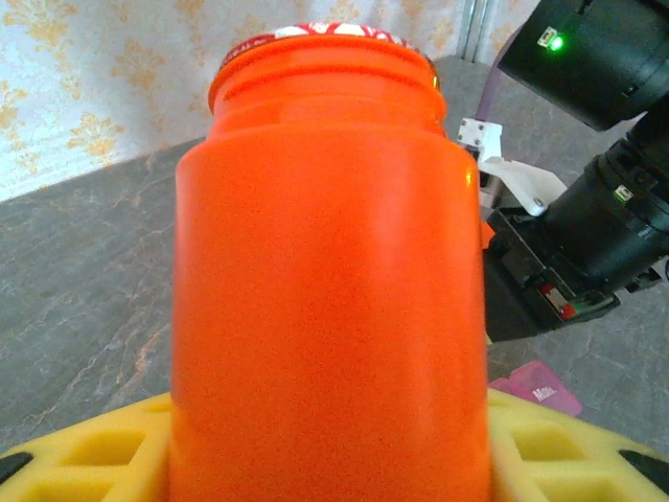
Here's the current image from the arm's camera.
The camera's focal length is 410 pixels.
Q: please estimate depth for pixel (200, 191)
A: 5.8 centimeters
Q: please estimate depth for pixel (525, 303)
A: 22.2 centimeters
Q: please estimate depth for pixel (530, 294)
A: 21.3 centimeters
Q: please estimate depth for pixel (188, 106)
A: 51.0 centimeters
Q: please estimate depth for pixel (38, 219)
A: 41.8 centimeters
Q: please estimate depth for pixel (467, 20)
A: 71.0 centimeters
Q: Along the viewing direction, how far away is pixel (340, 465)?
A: 5.1 centimeters
